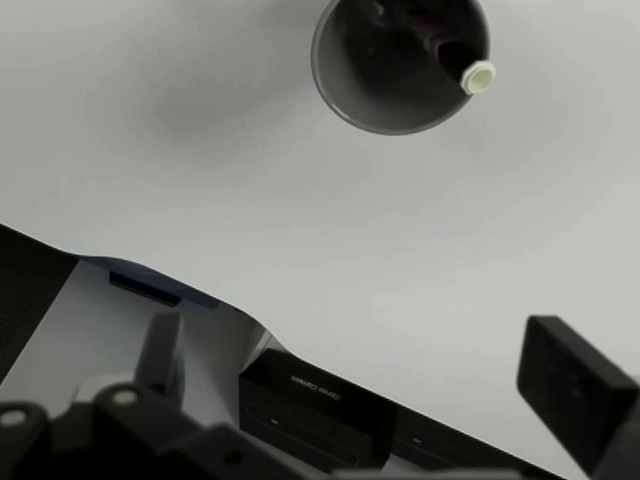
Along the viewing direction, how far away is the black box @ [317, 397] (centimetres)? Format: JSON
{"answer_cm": 83.5}

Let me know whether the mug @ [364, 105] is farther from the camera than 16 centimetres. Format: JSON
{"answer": true}

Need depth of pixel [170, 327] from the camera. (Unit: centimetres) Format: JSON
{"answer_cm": 14.2}

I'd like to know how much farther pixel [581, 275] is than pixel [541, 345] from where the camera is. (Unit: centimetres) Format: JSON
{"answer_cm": 39.7}

